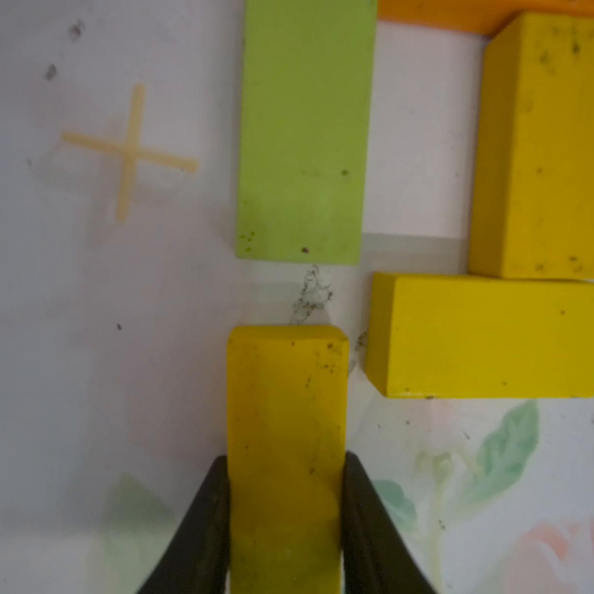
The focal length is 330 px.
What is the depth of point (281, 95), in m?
0.07
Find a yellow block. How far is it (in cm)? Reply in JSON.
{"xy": [287, 412], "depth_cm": 7.8}
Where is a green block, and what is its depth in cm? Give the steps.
Pixel: (302, 129)
Endpoints: (240, 127), (368, 133)
Size in the image = √((368 - 240)² + (133 - 127)²) = 128 px
Physical size ≈ 3.0 cm
Distance = focal length × physical size / size in the image = 330 × 3.0 / 128 = 7.7 cm
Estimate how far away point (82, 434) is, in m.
0.09
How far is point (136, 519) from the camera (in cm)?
9.8
